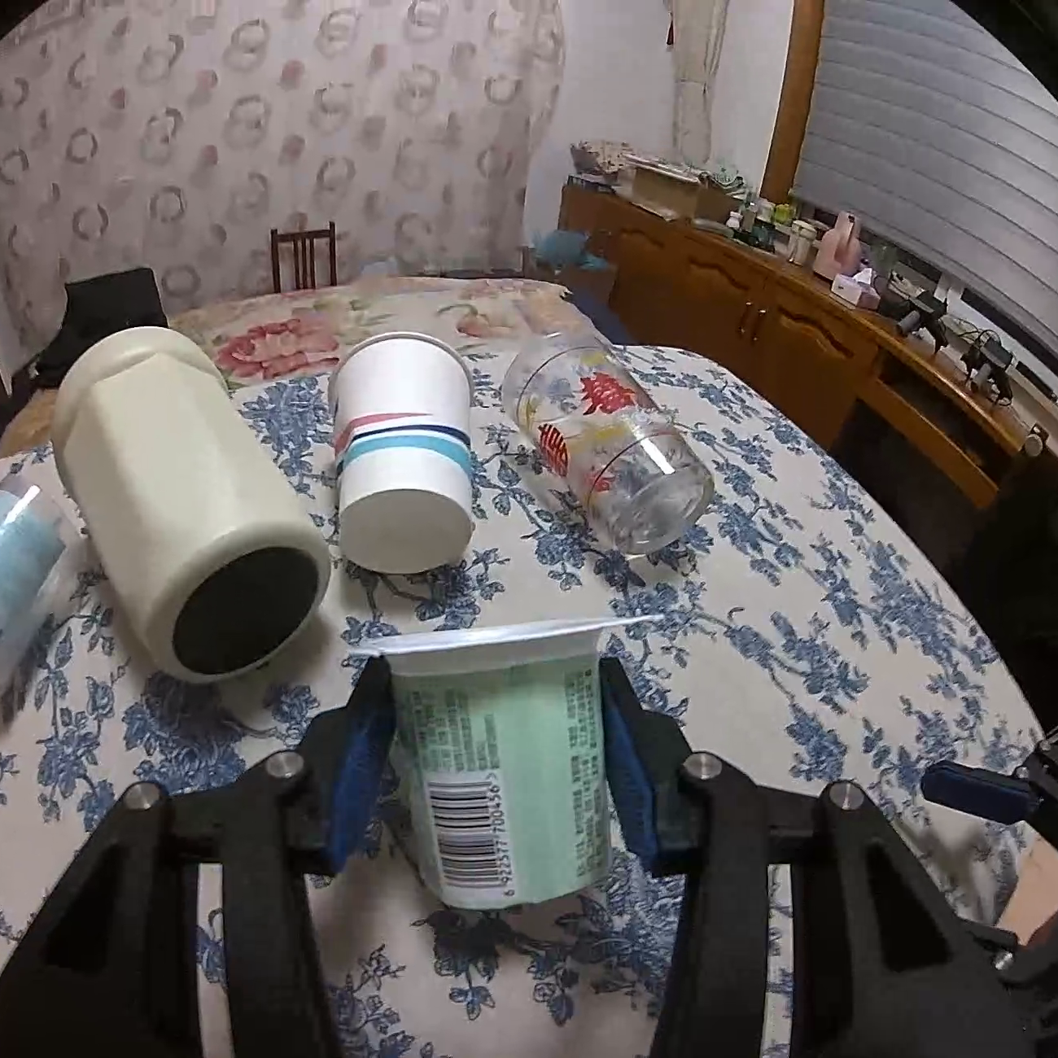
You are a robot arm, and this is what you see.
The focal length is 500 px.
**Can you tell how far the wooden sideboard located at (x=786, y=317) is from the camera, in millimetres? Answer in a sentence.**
From where the picture was taken, the wooden sideboard located at (x=786, y=317) is about 1074 mm away.

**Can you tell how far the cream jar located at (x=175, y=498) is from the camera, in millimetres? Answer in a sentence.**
From where the picture was taken, the cream jar located at (x=175, y=498) is about 117 mm away.

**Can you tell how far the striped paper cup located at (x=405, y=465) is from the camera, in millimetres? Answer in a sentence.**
From where the picture was taken, the striped paper cup located at (x=405, y=465) is about 165 mm away.

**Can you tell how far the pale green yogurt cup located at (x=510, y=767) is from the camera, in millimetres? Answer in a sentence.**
From where the picture was taken, the pale green yogurt cup located at (x=510, y=767) is about 87 mm away.

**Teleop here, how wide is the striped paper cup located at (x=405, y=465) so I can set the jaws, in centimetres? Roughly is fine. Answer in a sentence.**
For the striped paper cup located at (x=405, y=465), the width is 5 cm.

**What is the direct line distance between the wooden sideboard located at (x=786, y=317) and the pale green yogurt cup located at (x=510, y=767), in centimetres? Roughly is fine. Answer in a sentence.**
The actual distance between the wooden sideboard located at (x=786, y=317) and the pale green yogurt cup located at (x=510, y=767) is close to 140 cm.

